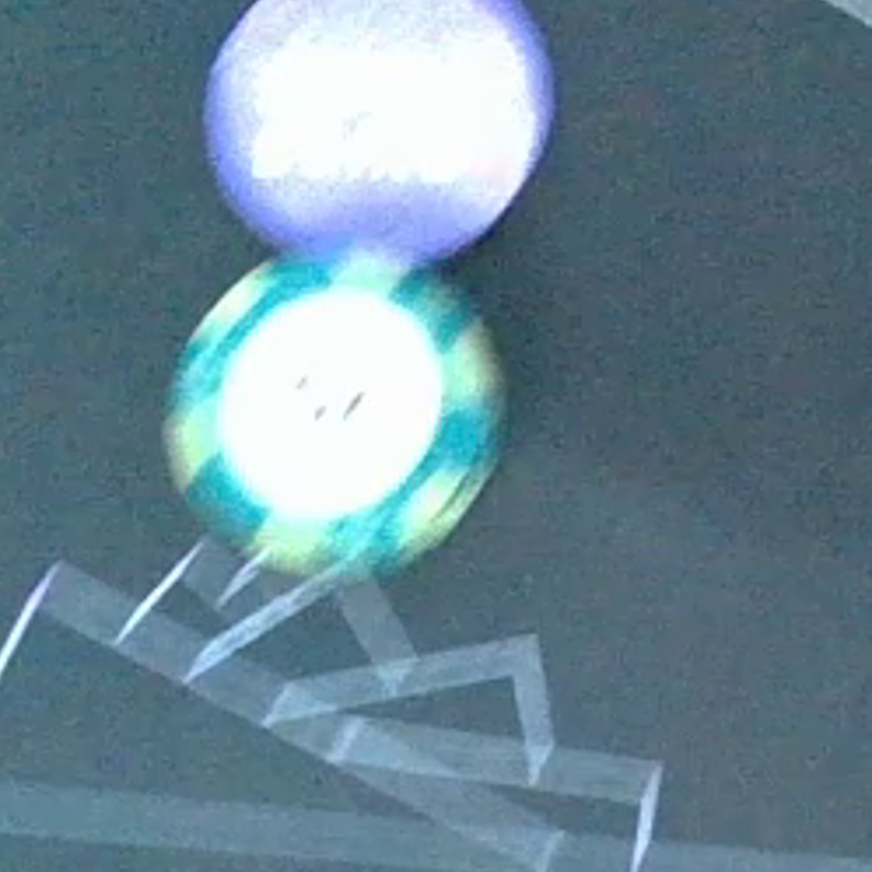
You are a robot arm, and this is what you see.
Prompt: Is the green striped chip at x=330, y=400 slimmer than 2.1 centimetres?
Response: no

Prompt: Toward the green striped chip at x=330, y=400, how far does the blurred purple-white chip at x=383, y=103 need to go in each camera direction: left/right, up/down, forward/back? Give it in centimeters.
Response: left by 0.4, down by 4.5, back by 1.7

